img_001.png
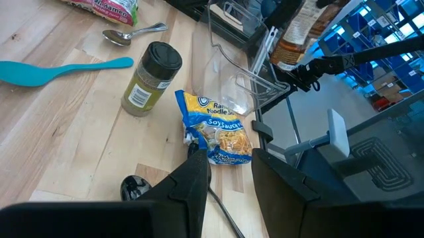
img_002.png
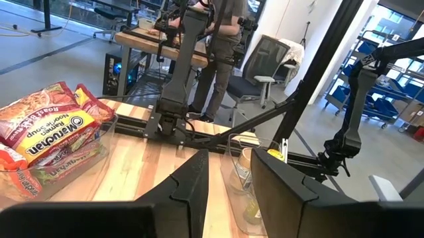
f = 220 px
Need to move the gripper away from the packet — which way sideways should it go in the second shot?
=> Right
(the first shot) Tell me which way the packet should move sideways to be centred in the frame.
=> Right
